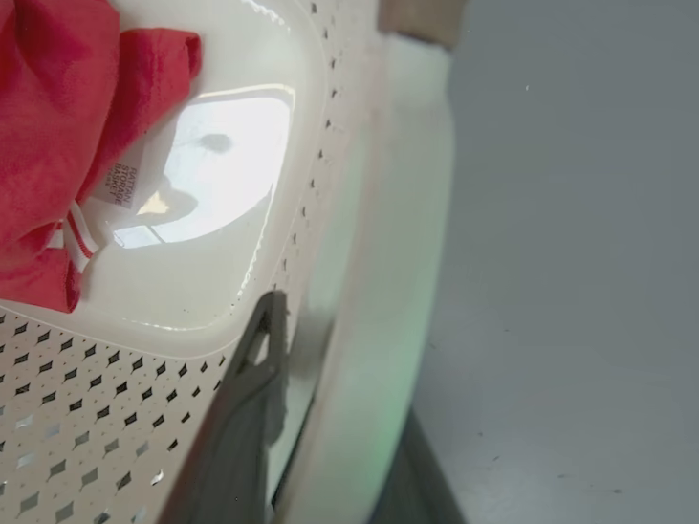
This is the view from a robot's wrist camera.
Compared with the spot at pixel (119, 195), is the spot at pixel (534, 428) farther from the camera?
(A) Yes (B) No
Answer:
(A)
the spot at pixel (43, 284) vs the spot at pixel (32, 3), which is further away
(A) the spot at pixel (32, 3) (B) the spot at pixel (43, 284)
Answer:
(B)
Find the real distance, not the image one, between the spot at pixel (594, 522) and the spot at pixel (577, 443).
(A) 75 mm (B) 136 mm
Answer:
(A)
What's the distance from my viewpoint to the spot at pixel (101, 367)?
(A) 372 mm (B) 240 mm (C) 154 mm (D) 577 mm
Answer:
(B)
